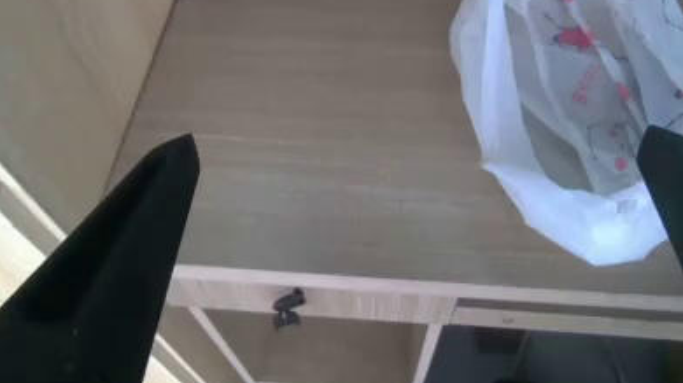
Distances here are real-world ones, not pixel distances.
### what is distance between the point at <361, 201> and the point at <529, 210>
143 mm

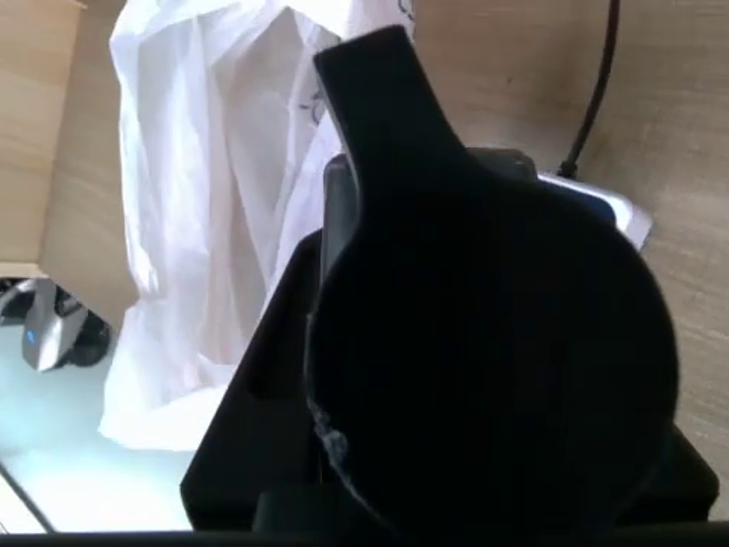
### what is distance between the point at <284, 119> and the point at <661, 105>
252 mm

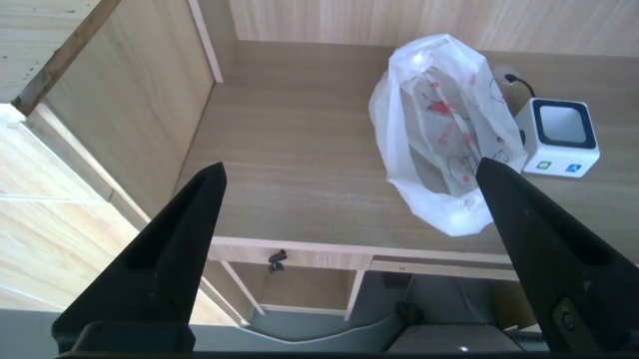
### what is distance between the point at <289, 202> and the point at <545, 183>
405 mm

